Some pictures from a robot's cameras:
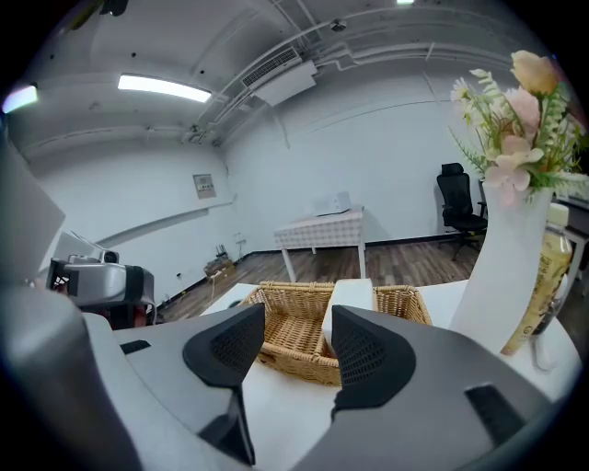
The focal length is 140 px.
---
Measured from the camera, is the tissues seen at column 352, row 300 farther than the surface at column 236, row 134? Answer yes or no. No.
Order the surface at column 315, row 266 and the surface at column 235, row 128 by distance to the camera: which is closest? The surface at column 315, row 266.
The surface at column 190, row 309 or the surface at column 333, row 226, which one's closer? The surface at column 333, row 226.
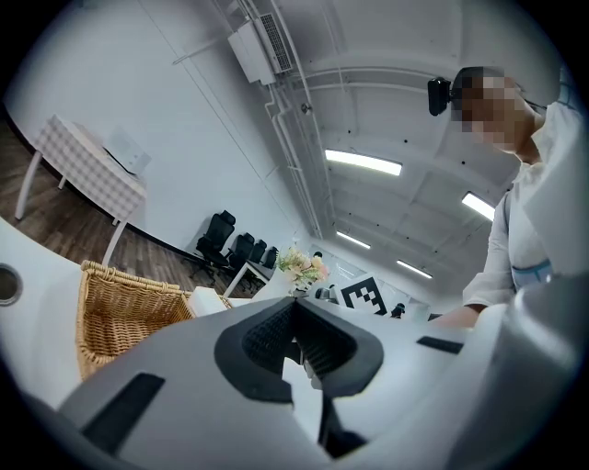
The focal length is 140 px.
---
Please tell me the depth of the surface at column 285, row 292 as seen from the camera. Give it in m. 0.36 metres.
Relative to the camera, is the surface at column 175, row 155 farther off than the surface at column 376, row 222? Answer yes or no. No.
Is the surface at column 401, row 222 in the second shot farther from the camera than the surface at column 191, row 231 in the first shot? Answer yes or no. Yes.
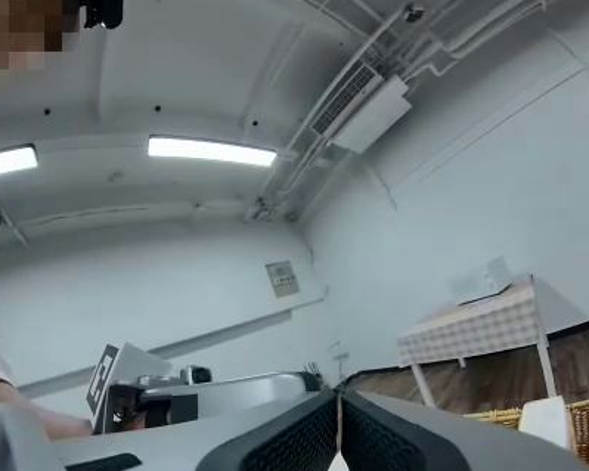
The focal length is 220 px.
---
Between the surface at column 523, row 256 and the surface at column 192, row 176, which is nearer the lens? The surface at column 523, row 256.
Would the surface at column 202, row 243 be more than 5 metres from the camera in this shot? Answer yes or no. No.
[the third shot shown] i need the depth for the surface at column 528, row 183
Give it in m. 1.32 metres.
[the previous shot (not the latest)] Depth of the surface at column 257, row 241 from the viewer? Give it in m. 3.47 metres.
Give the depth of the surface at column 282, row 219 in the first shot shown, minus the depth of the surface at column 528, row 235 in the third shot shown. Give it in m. 1.39 metres.
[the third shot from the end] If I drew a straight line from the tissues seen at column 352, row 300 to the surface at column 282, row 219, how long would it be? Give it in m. 2.60 metres.
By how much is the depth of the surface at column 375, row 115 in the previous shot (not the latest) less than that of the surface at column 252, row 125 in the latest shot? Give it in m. 0.90 metres.
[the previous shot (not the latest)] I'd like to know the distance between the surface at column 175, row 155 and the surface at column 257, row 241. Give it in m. 2.53 metres.
